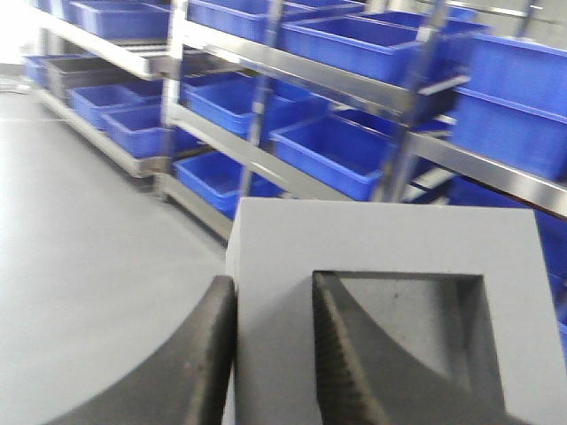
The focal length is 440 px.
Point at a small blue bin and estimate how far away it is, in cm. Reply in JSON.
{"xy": [122, 97], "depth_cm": 300.3}
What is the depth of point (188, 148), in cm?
250.8
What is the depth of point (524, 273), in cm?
12.9
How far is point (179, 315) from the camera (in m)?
1.690
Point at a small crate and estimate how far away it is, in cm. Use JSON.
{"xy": [520, 136], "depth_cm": 116.7}
